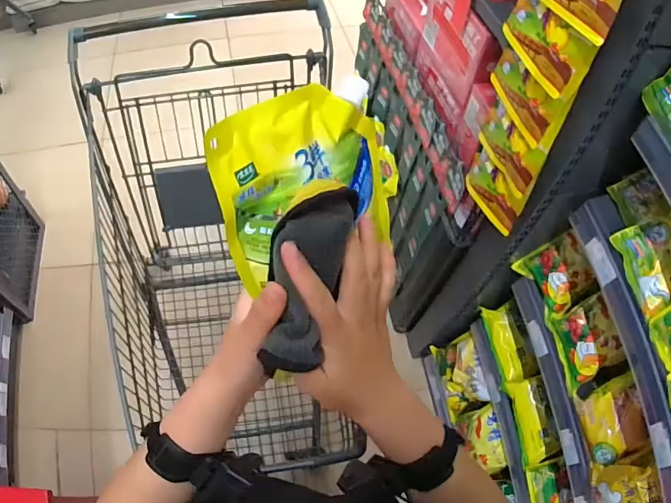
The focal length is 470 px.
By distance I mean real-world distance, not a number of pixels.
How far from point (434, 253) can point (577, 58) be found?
0.676 m

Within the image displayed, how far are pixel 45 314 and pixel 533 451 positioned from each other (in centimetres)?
154.5

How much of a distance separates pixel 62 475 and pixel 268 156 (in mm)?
1401

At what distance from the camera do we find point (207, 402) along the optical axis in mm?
322

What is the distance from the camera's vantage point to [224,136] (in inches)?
10.57

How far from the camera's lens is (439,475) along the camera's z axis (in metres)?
0.358

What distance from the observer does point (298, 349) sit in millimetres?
296

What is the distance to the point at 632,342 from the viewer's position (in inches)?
24.30

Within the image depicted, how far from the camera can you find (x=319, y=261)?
0.306 meters

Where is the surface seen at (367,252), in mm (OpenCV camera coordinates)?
(22, 1, 334)

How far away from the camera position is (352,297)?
1.089 feet

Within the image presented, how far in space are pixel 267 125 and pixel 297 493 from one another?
60.5 centimetres

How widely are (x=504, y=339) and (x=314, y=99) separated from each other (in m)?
0.931

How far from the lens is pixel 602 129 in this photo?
586 millimetres

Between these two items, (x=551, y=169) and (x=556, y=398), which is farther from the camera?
(x=556, y=398)

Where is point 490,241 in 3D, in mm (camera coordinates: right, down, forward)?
(314, -10, 920)

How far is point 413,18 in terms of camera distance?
43.80 inches

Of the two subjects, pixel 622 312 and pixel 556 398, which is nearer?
pixel 622 312

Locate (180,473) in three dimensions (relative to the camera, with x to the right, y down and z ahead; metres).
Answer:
(-0.116, 0.187, 0.340)

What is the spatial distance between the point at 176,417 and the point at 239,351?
0.086 m
